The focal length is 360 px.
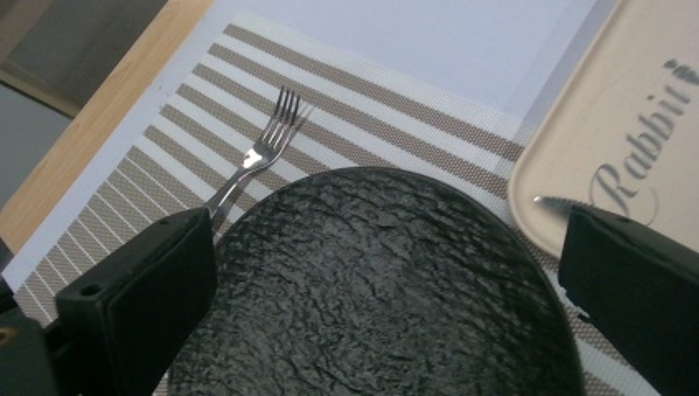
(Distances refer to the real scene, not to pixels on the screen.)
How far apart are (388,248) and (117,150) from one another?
10.09 inches

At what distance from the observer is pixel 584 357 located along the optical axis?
0.547 ft

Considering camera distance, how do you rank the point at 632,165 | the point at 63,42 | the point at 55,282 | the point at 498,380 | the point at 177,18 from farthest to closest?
the point at 63,42 > the point at 177,18 > the point at 55,282 > the point at 632,165 > the point at 498,380

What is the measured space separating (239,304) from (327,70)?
17.5 centimetres

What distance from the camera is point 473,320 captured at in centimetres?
17.3

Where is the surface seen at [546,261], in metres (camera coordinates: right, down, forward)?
(0.103, 0.033, 0.184)

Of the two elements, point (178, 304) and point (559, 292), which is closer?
point (178, 304)

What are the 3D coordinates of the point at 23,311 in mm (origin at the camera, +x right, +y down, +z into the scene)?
(-254, 89, 277)

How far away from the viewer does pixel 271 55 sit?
0.290 metres

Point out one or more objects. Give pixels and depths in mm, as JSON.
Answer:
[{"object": "tray", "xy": [609, 141], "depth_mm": 191}]

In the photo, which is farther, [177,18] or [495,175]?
[177,18]

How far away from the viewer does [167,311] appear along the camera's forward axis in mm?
71

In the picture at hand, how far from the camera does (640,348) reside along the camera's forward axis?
0.066 metres

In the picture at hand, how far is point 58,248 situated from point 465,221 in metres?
0.319

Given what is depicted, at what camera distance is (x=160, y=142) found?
29.4 centimetres

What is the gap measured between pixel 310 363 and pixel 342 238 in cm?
7.0

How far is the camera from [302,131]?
0.255m

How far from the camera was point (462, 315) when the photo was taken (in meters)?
0.176
